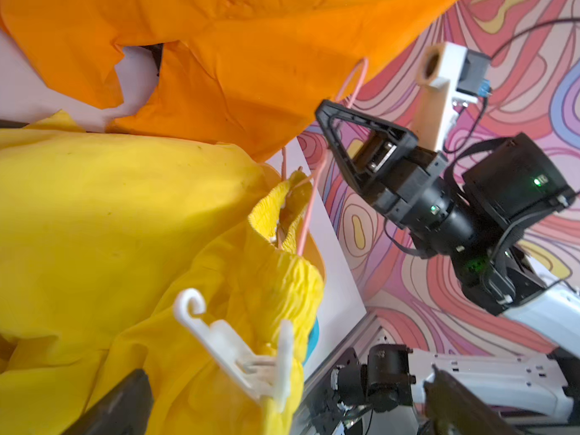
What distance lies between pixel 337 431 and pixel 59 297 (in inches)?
19.24

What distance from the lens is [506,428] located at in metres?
0.065

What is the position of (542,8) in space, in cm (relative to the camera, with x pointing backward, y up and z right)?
(-58.8, 39.4, 50.9)

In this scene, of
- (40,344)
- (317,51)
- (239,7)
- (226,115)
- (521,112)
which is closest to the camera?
(40,344)

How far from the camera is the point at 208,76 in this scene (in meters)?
0.384

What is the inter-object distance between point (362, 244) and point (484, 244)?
1.692 feet

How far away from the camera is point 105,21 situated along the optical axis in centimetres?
34.2

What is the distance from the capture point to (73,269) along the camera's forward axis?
184 mm

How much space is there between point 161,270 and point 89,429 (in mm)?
177

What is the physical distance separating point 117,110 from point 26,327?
0.324 metres

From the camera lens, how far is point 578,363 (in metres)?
0.373

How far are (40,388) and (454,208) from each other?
0.337 metres

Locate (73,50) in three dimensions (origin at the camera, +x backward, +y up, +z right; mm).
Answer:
(-339, 189, -262)

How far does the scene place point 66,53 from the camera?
336 millimetres

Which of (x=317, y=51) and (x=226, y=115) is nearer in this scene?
(x=317, y=51)

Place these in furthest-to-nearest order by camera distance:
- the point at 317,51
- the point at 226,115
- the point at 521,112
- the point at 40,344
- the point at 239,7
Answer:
the point at 521,112
the point at 226,115
the point at 317,51
the point at 239,7
the point at 40,344

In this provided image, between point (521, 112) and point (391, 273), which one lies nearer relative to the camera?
point (521, 112)

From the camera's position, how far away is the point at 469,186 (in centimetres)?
28.4

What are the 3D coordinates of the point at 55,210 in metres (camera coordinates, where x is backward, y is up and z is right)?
(-0.188, 0.004, -0.159)

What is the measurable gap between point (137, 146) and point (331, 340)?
499 millimetres

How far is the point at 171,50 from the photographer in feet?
1.263

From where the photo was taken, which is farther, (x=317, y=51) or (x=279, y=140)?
(x=279, y=140)

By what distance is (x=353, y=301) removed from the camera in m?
0.722
